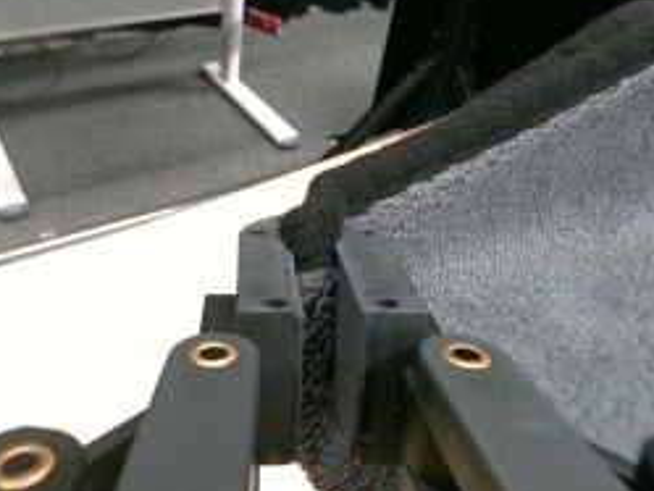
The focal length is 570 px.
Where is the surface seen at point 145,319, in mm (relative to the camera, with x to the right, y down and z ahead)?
(-105, 43, 318)

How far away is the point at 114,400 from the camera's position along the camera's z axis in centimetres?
28.0

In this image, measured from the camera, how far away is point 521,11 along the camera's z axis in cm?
141.4

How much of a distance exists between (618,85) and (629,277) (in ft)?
0.140

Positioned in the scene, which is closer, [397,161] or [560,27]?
[397,161]

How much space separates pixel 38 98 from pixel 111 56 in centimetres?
33.6

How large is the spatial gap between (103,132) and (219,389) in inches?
62.00

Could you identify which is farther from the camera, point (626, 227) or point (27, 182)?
point (27, 182)

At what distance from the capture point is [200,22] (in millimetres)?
2011

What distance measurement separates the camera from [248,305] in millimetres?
79

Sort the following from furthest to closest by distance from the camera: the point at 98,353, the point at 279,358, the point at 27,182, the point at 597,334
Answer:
the point at 27,182
the point at 98,353
the point at 597,334
the point at 279,358

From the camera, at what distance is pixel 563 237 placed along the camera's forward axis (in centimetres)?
14.0

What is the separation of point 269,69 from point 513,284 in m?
1.910

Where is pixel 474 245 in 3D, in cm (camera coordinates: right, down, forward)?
(3.3, 0.0, 13.5)

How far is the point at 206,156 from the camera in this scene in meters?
1.492

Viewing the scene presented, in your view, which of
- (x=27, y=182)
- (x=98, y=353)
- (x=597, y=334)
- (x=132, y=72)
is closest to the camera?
(x=597, y=334)

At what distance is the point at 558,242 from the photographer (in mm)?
139

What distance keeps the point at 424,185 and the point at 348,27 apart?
233.0 cm

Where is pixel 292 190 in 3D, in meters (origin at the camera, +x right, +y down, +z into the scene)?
(-0.027, -0.042, 0.429)

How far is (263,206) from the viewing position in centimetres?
40.9

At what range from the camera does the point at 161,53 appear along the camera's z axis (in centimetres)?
185.3

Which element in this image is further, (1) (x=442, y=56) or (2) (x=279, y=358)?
(1) (x=442, y=56)

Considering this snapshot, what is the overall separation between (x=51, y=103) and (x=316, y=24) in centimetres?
113.9
